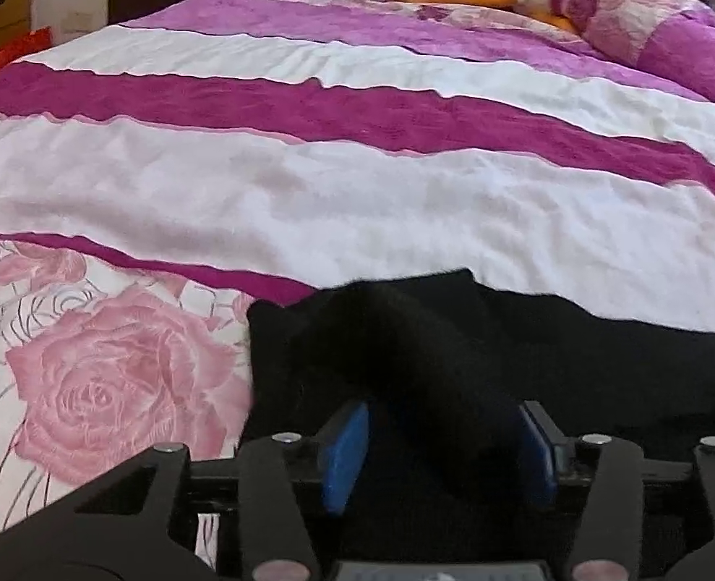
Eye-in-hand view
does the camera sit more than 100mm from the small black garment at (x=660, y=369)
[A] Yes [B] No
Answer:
A
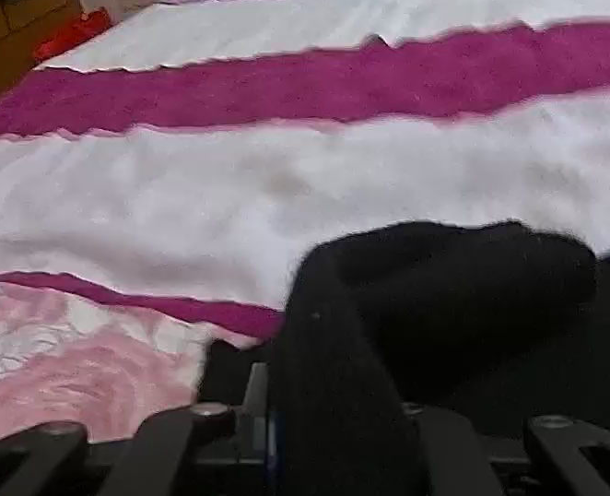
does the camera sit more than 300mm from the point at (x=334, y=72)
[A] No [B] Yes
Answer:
B
